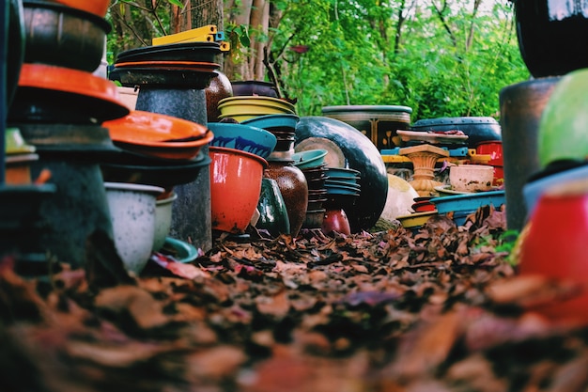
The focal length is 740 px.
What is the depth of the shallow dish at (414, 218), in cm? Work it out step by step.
Edges: (396, 218), (437, 213)
Real size: about 28.8 cm
Apparent size = sqrt((437 - 396)^2 + (218 - 213)^2) = 41 px
Depth = focal length * real size / apparent size = 740 * 28.8 / 41 = 519.8 cm
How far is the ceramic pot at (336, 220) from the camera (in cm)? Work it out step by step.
Edges: (321, 225), (349, 225)
Real size: about 23.9 cm
Apparent size = 349 - 321 = 28 px
Depth = focal length * real size / apparent size = 740 * 23.9 / 28 = 631.6 cm
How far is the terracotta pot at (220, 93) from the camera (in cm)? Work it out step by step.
Edges: (230, 82), (207, 121)
Real size: about 34.1 cm
Apparent size = sqrt((230 - 207)^2 + (121 - 82)^2) = 45 px
Depth = focal length * real size / apparent size = 740 * 34.1 / 45 = 560.8 cm
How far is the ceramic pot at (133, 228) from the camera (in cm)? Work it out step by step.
Edges: (133, 183), (133, 273)
Real size: about 27.9 cm
Apparent size = 273 - 183 = 90 px
Depth = focal length * real size / apparent size = 740 * 27.9 / 90 = 229.4 cm
